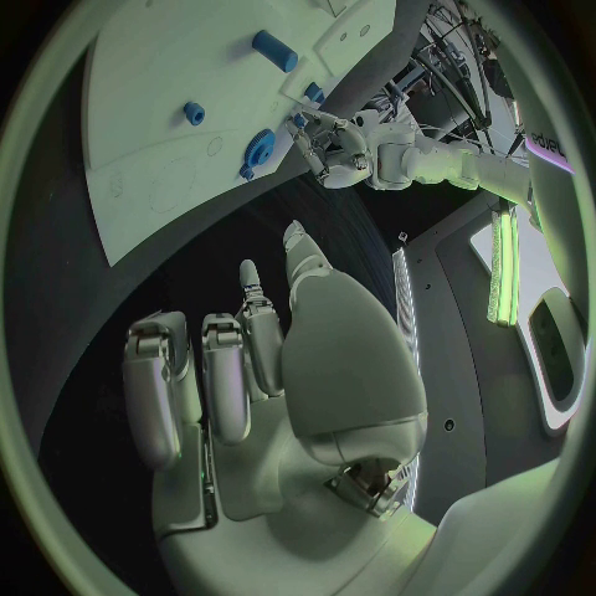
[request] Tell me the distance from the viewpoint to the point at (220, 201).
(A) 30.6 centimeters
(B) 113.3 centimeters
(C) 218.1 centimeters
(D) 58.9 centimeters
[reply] (A) 30.6 centimeters
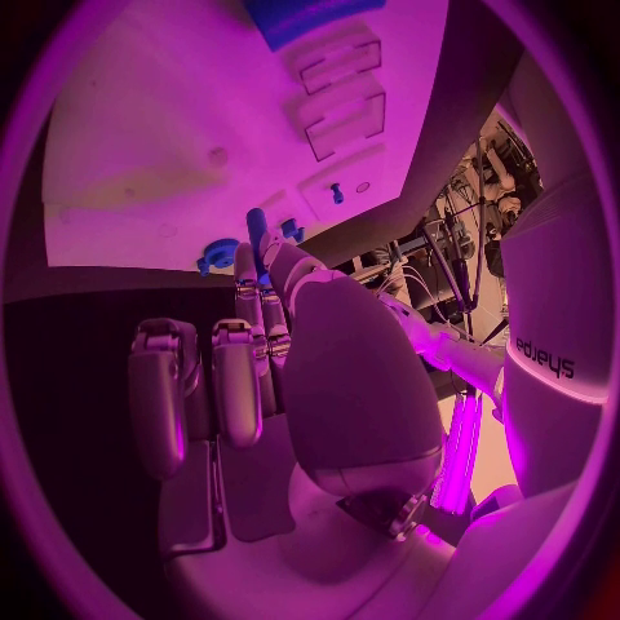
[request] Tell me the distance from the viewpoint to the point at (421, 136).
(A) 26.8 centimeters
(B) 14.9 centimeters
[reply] (B) 14.9 centimeters
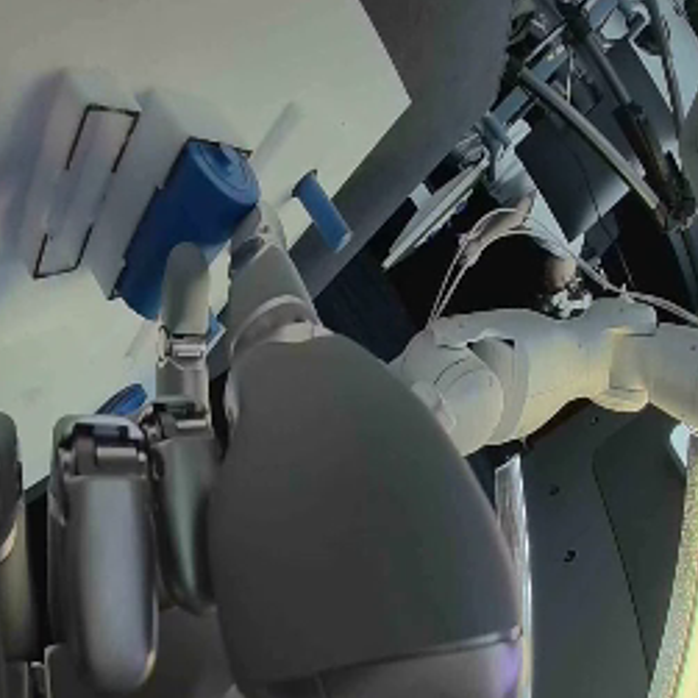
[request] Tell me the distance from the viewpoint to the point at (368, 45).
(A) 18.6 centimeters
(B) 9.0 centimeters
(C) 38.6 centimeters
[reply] (A) 18.6 centimeters
